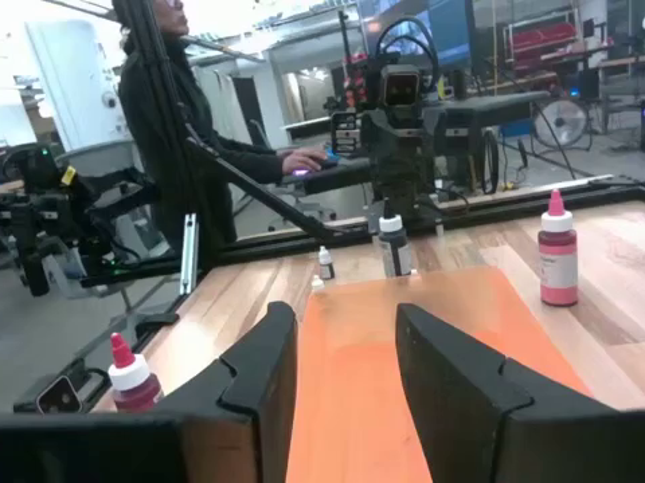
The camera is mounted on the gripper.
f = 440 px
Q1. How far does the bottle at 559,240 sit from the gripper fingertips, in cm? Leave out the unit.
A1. 39.7

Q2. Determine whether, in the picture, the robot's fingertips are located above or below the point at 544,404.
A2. above

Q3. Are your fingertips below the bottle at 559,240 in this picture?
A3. yes

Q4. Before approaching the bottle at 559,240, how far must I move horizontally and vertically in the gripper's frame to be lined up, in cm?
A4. right: 23.8, down: 9.0

